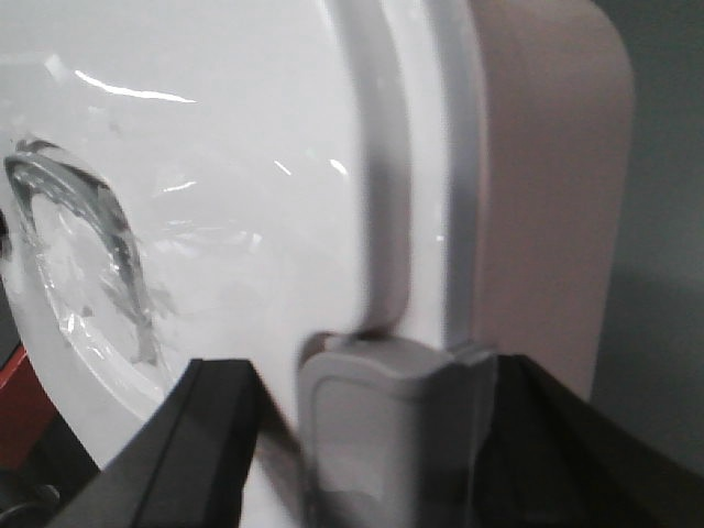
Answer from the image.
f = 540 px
Is it the spot at (x=659, y=461) or the lid located at (x=220, y=165) that's farther from the camera?

the lid located at (x=220, y=165)

Is it the spot at (x=419, y=403) or the spot at (x=591, y=125) that's farther from the camera?

the spot at (x=591, y=125)

Is it the spot at (x=217, y=437) or the spot at (x=617, y=206) that's farther from the camera?

the spot at (x=617, y=206)

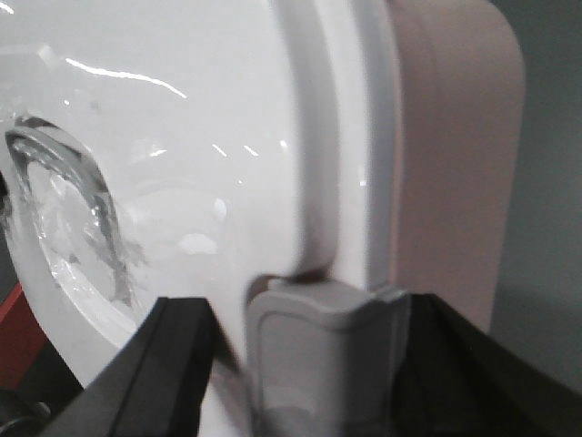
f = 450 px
Is it the spot at (x=67, y=312) or the spot at (x=313, y=157) that's farther from the camera?

the spot at (x=67, y=312)

Is it the spot at (x=194, y=209) or the grey latch located at (x=317, y=354) that's farther from the camera?

the spot at (x=194, y=209)

Is it the spot at (x=91, y=320) or the bin located at (x=182, y=137) that's farther from the camera?

the spot at (x=91, y=320)

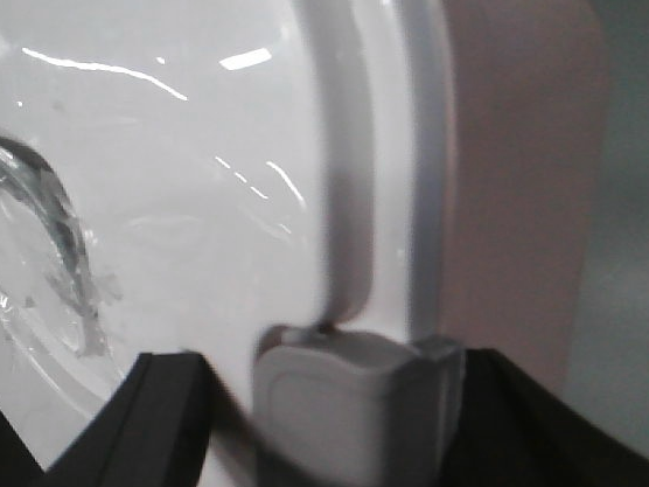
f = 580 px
Is it the lid located at (x=172, y=182) or the spot at (x=421, y=5) that's farther from the camera?

the lid located at (x=172, y=182)

